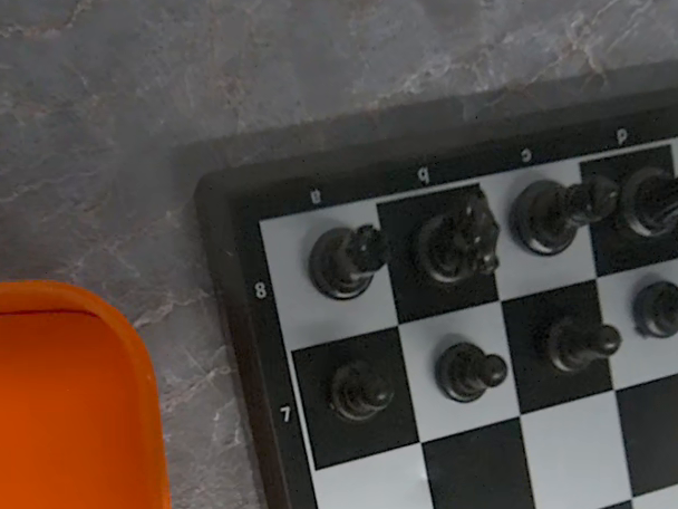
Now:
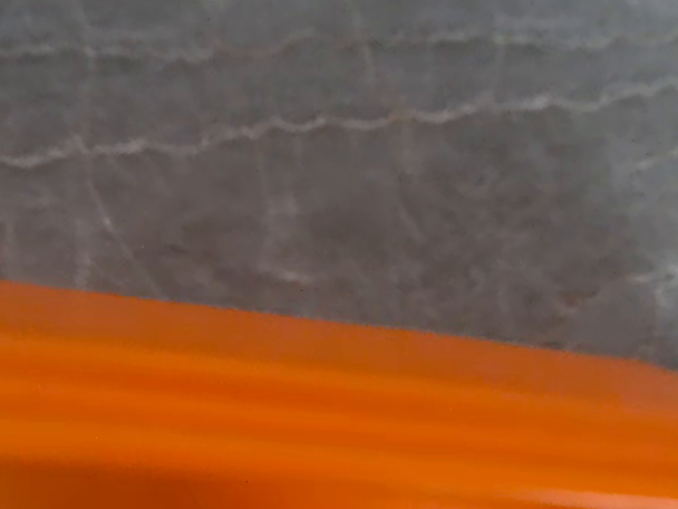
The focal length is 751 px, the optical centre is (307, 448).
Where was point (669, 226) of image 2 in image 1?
[67, 244]
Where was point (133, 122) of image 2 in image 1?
out of view
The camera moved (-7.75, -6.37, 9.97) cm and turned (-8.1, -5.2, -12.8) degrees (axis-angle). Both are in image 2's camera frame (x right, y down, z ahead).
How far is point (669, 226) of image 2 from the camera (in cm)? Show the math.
Match in image 1: (67, 244)
Lens distortion: small, but non-square pixels can throw off triangulation
Depth by eye ≈ 9.7 cm
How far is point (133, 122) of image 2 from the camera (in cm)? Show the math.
Match in image 1: out of view, so can't triangulate
Depth by eye ≈ 8.8 cm
